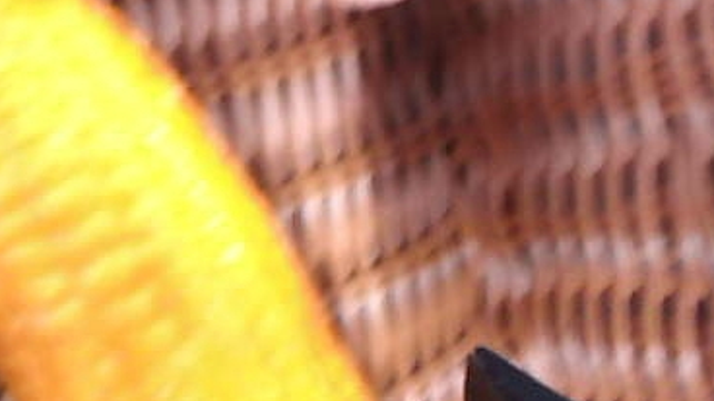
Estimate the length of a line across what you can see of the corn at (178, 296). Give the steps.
Actual size ≈ 4.2 cm
Endpoints: (9, 392), (284, 237)
Apparent size = √((284 - 9)² + (392 - 237)²) = 316 px
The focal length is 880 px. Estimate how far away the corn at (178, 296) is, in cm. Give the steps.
Distance from the camera = focal length · actual size / apparent size = 880 · 4.2 / 316 = 11.7 cm
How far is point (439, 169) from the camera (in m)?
0.166
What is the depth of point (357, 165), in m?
0.163
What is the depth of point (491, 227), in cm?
16.2
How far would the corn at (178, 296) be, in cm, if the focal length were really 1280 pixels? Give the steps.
Distance from the camera = focal length · actual size / apparent size = 1280 · 4.2 / 316 = 17.0 cm
